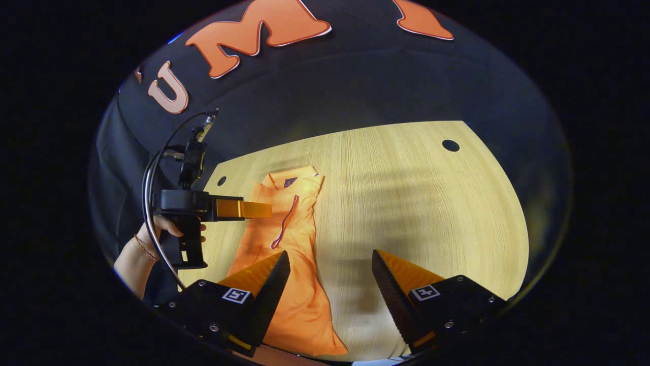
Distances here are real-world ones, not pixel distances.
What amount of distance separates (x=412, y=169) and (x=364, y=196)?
14.6 cm

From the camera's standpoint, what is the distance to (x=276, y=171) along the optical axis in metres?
0.52

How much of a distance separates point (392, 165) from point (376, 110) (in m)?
0.21

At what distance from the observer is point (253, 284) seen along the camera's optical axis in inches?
3.31

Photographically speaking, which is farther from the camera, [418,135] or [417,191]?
[418,135]

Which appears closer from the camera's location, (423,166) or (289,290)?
(289,290)

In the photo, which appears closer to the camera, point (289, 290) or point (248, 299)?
point (248, 299)

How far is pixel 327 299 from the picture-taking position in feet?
0.76

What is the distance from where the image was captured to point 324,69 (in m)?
0.30

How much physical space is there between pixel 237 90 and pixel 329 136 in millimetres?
360

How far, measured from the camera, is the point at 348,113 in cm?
45.0

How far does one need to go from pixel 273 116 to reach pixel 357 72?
0.31 meters

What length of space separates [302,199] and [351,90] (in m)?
0.35

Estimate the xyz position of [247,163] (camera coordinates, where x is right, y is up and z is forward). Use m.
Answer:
(-0.330, 0.113, 0.619)

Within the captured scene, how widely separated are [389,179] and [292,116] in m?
0.36

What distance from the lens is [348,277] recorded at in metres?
0.25

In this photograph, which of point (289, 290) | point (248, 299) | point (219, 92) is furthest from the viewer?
point (219, 92)

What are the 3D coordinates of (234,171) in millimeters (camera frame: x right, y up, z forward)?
(-392, 79, 621)

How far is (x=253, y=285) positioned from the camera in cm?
8.2

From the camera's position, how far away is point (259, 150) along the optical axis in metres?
0.63

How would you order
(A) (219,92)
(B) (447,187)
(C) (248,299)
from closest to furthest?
(C) (248,299), (B) (447,187), (A) (219,92)

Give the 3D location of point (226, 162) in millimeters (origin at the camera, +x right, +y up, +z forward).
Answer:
(-503, 140, 704)

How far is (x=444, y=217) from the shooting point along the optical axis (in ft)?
0.83
